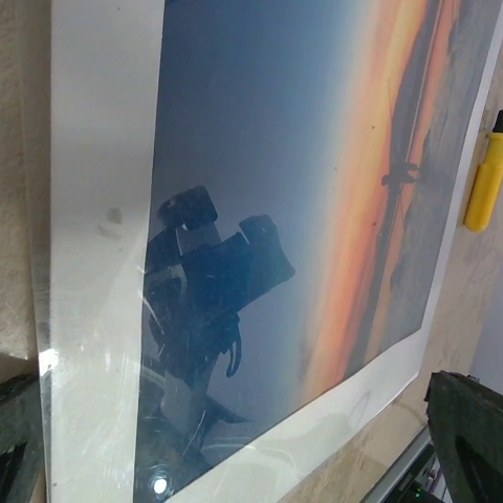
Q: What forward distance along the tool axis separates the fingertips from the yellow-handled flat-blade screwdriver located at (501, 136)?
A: The yellow-handled flat-blade screwdriver located at (501, 136) is 10.5in ahead.
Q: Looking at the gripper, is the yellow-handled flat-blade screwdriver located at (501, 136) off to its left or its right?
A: Right, that's it.
